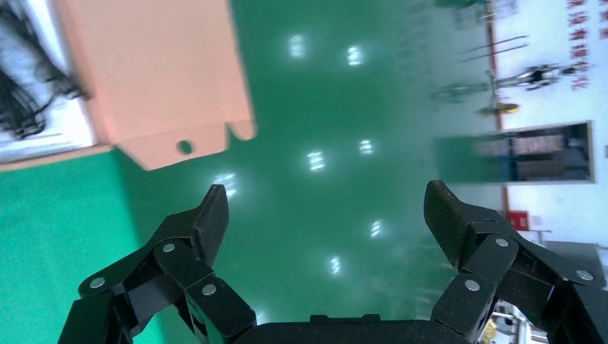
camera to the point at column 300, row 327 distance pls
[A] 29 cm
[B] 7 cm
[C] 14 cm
[B]
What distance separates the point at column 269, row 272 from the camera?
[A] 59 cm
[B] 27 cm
[A]
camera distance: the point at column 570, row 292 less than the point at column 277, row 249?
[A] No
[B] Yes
[B]
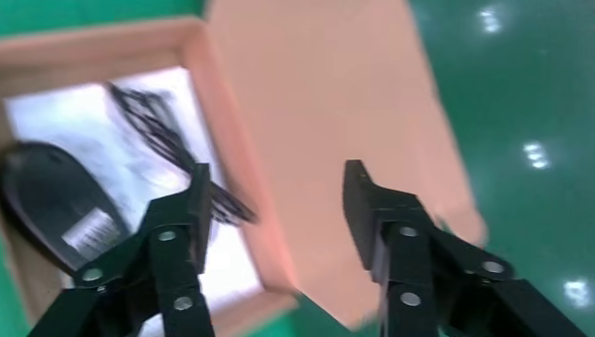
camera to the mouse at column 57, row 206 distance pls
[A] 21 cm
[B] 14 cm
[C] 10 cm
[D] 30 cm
[D]
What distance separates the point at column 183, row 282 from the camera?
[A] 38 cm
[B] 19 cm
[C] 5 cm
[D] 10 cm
[D]
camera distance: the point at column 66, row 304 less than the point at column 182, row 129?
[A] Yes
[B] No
[A]
